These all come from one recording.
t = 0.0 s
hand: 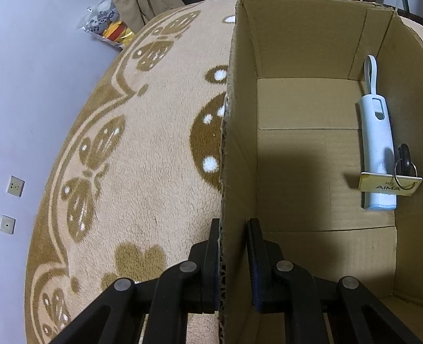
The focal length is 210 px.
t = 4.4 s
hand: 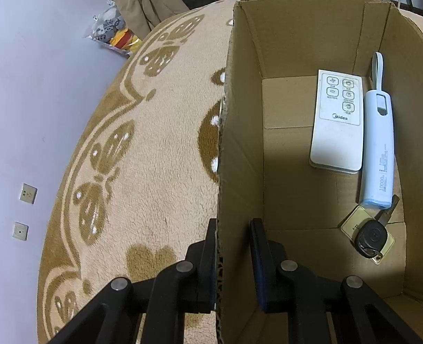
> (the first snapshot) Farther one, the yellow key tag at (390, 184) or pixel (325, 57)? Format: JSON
{"value": "pixel (325, 57)"}
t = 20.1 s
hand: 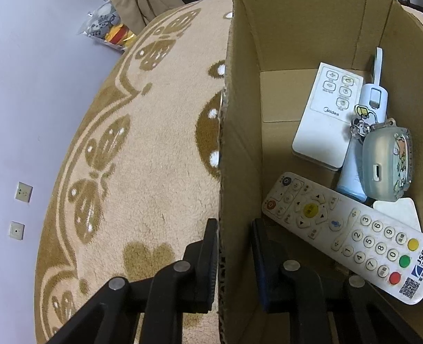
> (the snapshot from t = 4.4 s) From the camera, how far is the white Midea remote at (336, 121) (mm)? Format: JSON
{"value_mm": 166}
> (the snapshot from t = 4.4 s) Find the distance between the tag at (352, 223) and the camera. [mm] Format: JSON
{"value_mm": 147}
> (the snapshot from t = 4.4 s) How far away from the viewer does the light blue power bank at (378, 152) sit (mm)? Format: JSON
{"value_mm": 135}
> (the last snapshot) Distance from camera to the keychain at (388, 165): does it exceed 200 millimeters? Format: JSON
{"value": false}
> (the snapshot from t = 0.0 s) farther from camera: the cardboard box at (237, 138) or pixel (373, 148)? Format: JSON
{"value": "pixel (373, 148)"}
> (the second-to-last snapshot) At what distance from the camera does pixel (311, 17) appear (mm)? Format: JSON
{"value_mm": 134}
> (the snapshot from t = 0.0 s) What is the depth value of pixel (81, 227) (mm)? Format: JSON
{"value_mm": 253}
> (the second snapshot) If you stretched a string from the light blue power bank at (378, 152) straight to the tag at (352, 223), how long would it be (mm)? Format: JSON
{"value_mm": 64}
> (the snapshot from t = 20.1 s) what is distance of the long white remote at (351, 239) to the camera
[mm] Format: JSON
{"value_mm": 111}
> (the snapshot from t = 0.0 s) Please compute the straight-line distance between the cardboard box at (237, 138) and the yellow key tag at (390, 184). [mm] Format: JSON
{"value_mm": 120}
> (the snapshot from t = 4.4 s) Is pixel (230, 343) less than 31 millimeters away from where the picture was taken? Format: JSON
{"value": false}
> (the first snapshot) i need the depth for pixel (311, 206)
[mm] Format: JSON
{"value_mm": 169}
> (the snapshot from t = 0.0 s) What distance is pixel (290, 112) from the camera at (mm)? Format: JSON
{"value_mm": 202}
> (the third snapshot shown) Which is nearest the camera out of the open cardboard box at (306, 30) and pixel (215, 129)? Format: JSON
{"value": "open cardboard box at (306, 30)"}
